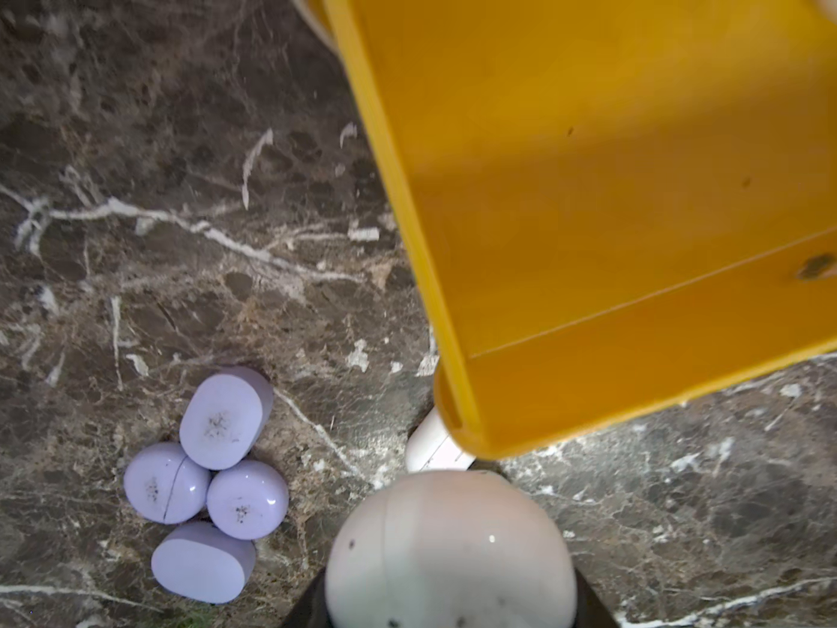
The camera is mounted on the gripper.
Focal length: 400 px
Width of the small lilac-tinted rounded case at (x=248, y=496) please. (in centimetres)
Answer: 5.0 cm
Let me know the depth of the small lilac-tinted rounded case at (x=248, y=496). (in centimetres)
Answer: 25.0 cm
